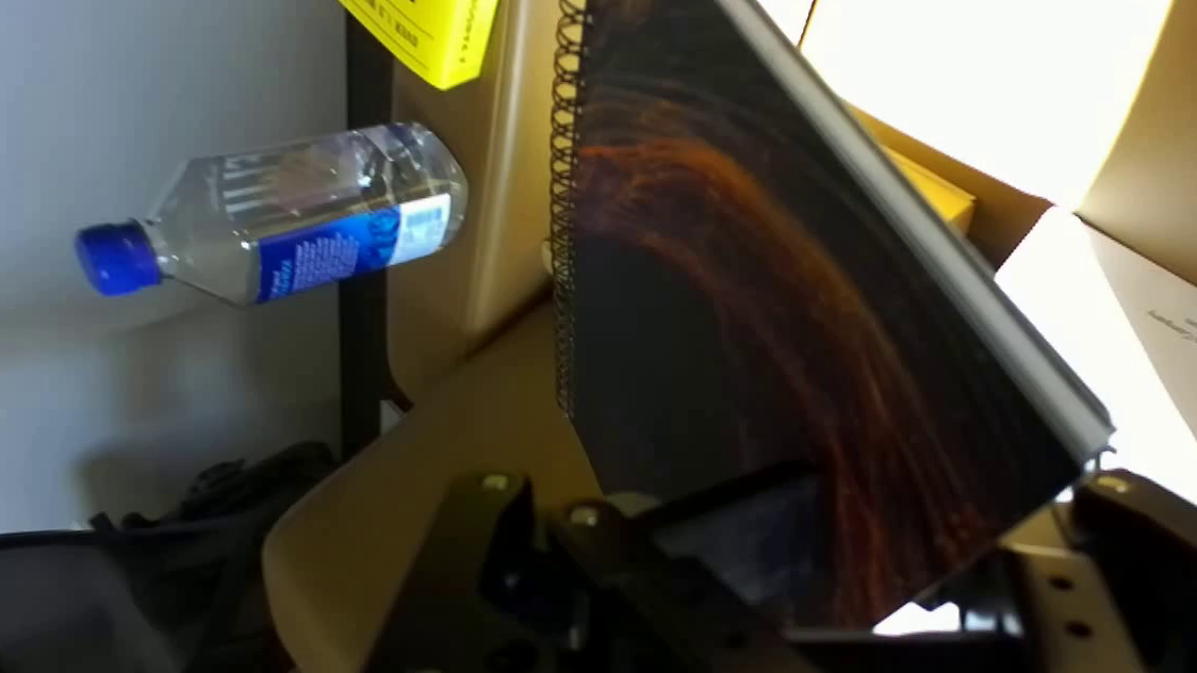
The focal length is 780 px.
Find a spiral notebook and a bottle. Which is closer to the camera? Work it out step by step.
Spiral notebook: pixel (793, 331), depth ≈ 12.9 cm
Bottle: pixel (292, 216), depth ≈ 37.6 cm
Depths: 12.9 < 37.6
Closer to the camera: spiral notebook
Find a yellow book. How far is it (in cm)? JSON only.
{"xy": [443, 56], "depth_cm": 36.8}
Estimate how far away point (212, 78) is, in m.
1.56
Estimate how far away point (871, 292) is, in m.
0.11
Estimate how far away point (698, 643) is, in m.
0.09
